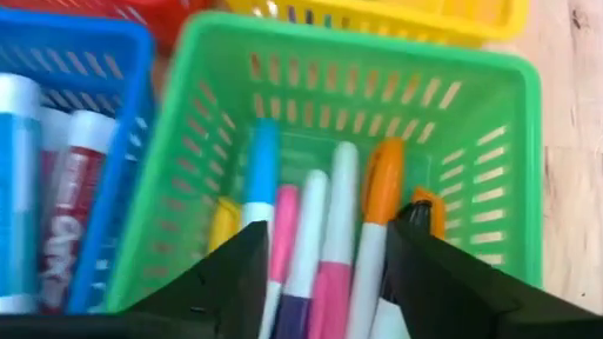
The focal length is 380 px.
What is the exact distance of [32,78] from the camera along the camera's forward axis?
147 millimetres

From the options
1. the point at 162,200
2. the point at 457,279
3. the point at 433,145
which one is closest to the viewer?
the point at 457,279

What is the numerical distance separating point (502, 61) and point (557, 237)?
0.290ft

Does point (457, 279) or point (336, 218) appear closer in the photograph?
point (457, 279)

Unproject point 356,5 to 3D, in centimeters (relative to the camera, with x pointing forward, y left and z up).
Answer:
(12.4, -1.8, 5.3)

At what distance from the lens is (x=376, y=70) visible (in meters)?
0.13

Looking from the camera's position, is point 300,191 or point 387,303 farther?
point 300,191

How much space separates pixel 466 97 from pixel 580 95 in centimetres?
9.0

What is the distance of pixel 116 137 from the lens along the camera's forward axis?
11.1 cm

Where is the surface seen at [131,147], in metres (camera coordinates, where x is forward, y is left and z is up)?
(0.115, 0.052, 0.007)

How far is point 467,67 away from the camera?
121 millimetres

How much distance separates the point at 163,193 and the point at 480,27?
113 millimetres

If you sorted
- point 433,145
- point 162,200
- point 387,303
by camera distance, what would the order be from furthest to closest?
point 433,145
point 387,303
point 162,200

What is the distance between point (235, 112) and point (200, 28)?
4.3 cm

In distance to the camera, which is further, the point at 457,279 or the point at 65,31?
the point at 65,31

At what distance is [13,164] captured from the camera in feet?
0.43

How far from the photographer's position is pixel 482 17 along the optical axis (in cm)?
14.6

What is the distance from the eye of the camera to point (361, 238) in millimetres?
151

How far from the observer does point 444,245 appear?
0.09m

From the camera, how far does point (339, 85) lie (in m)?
0.14

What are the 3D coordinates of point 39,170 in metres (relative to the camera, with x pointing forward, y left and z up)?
(0.142, 0.099, 0.000)

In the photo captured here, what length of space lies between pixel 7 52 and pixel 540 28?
9.22 inches

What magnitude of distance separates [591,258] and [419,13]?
12.6 cm
